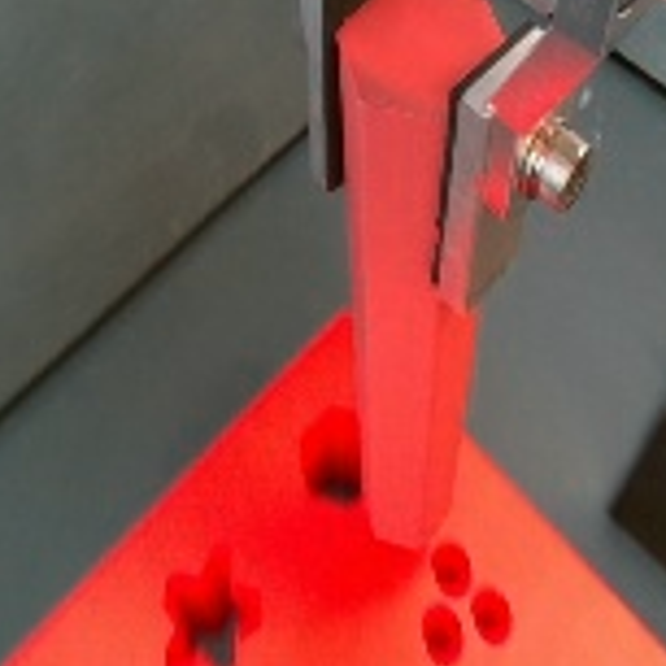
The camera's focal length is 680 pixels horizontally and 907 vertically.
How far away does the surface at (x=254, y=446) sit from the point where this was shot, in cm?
29.0 centimetres.
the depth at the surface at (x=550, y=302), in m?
0.385 metres.
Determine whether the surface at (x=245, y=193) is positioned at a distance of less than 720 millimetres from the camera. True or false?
True.
